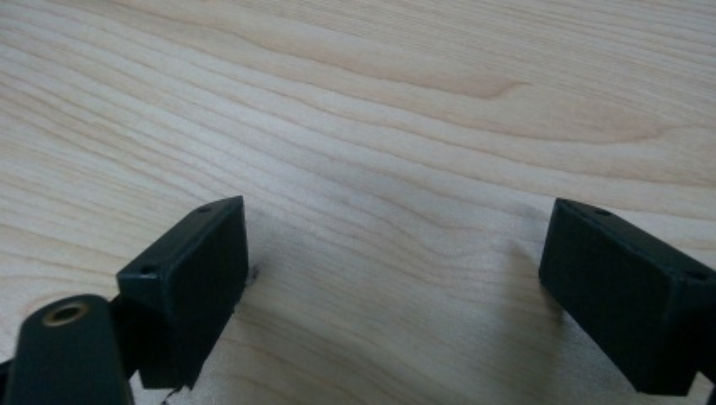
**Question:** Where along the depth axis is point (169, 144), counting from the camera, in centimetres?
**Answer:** Around 12 cm.

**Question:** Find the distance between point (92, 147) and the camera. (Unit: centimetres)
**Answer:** It's 12 cm away.

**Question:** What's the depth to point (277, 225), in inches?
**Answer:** Maybe 4 in.

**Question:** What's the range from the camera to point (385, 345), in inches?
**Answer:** 4 in.

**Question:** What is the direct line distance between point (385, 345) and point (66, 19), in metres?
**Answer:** They're about 0.18 m apart.

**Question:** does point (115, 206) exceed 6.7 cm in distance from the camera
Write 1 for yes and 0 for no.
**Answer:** 1

